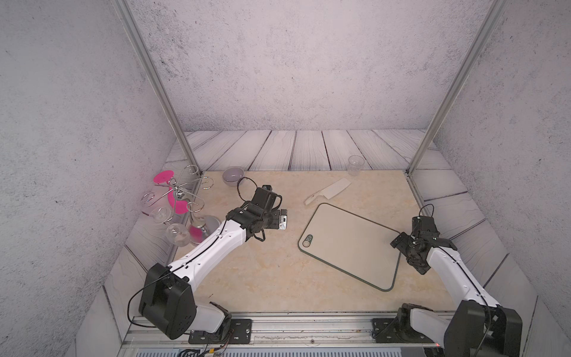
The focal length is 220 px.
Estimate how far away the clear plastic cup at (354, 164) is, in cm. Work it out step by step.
Edge pixels: (351, 174), (358, 154)
Real size: about 11.4 cm
Apparent size = sqrt((358 - 351)^2 + (174 - 154)^2) = 21 px
Distance = focal length * real size / apparent size = 220 * 11.4 / 21 = 119.4 cm
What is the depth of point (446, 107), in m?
0.962
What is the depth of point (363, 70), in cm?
87.8
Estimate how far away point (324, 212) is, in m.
1.056
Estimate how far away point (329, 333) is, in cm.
74.8
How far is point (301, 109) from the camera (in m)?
1.002
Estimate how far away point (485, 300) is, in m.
0.429
